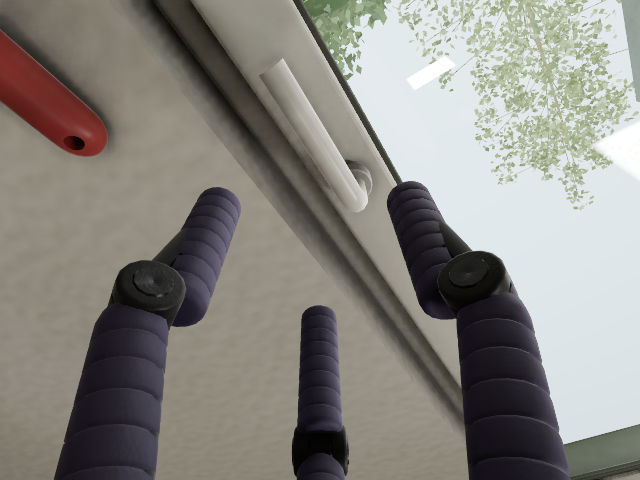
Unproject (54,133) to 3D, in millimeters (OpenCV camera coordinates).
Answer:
(-143, -57, 214)

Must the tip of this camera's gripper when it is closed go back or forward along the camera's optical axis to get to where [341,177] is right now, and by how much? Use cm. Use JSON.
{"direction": "forward", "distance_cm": 11.0}

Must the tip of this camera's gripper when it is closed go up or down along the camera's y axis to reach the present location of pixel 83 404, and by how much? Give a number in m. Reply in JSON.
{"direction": "down", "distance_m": 0.018}

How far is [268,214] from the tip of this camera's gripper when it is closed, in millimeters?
151

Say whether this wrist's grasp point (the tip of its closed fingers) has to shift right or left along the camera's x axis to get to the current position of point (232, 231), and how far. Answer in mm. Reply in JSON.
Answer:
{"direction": "left", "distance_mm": 24}

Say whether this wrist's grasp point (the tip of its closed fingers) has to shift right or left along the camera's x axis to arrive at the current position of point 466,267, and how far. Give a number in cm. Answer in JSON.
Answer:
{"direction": "right", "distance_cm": 3.2}

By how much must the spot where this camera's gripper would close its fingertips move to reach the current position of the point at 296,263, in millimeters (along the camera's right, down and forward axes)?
(-16, 10, 171)

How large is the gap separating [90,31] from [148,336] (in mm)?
205

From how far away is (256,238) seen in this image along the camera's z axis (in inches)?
11.28

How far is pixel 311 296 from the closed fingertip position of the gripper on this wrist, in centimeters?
19.4

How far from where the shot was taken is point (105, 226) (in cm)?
28.0

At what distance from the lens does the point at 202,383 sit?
0.39 m

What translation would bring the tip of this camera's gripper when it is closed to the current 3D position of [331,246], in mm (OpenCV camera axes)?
(12, -2, 220)

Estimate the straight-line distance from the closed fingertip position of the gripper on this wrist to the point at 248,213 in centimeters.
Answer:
15.5

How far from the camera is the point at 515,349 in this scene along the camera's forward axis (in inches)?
2.65

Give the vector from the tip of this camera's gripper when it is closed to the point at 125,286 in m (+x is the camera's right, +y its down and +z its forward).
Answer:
(-0.037, 0.001, -0.052)

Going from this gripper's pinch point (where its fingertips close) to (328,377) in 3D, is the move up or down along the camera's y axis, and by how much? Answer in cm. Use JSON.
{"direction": "down", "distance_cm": 3.7}

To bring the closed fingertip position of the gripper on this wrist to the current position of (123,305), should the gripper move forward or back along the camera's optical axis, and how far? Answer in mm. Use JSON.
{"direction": "back", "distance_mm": 52}

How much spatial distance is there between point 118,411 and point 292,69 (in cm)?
23.0

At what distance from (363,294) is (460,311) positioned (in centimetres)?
29.4
